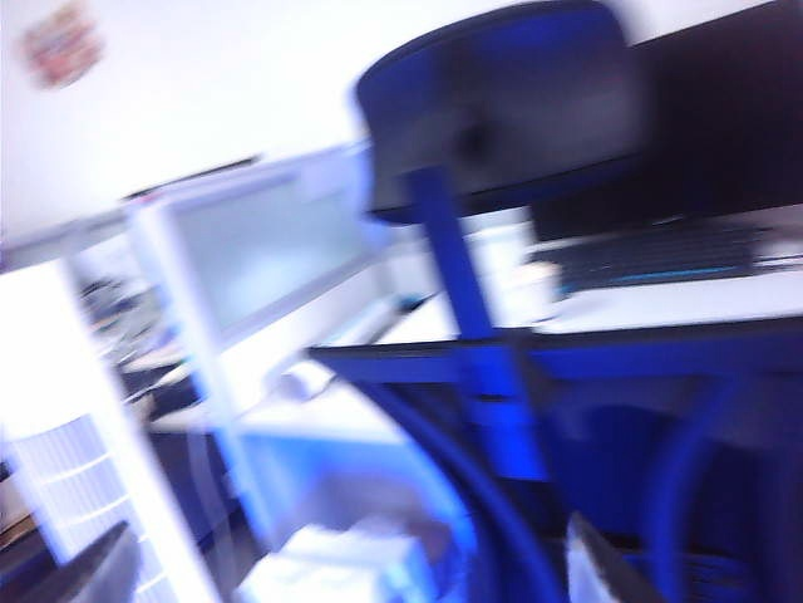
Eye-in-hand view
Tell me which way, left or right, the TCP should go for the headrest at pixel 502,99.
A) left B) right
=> B
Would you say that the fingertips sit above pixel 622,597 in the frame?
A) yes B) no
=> A
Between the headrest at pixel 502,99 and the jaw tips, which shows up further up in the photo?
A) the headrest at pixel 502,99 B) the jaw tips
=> A
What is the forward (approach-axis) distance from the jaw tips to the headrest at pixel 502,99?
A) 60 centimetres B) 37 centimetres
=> B
